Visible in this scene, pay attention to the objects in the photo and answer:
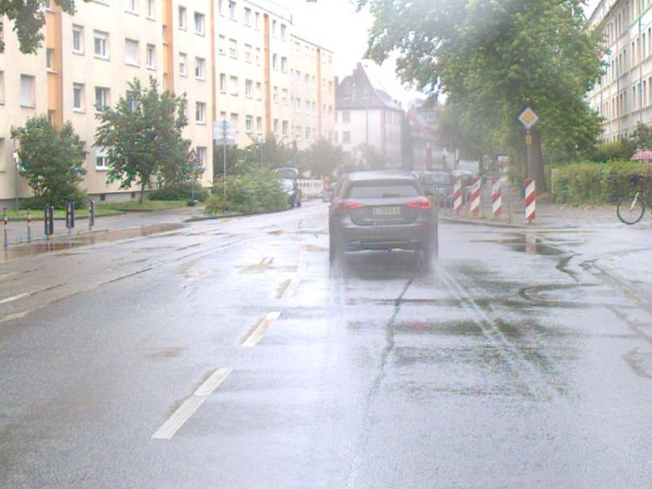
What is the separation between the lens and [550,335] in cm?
3699

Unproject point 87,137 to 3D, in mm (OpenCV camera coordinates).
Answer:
(-11975, -5151, 72208)

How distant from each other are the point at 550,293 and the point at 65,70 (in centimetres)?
3819

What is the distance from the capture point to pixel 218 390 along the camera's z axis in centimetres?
1025

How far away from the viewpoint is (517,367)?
3711cm

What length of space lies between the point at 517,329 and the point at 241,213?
90.7 ft

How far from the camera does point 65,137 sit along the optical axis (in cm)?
6314

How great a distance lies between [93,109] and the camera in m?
73.0

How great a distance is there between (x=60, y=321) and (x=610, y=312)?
88.1 feet

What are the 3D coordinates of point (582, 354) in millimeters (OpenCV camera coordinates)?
(6686, 2745, 36835)

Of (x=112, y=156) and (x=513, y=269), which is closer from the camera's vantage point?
(x=513, y=269)

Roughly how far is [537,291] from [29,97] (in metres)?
35.0

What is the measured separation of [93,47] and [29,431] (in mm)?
65958

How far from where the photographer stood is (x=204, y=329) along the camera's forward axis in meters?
14.4

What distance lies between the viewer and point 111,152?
71.6 meters

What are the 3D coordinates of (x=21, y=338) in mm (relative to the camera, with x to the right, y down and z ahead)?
(-2846, 830, 13598)

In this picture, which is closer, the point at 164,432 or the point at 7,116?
the point at 164,432

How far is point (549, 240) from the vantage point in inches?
1461

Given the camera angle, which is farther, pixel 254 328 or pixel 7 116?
pixel 7 116

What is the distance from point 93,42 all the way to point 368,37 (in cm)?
1502

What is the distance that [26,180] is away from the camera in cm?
6447

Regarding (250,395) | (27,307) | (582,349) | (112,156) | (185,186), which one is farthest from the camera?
(185,186)

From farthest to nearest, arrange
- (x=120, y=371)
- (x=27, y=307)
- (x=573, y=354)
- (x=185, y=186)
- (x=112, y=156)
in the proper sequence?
(x=185, y=186), (x=112, y=156), (x=573, y=354), (x=27, y=307), (x=120, y=371)
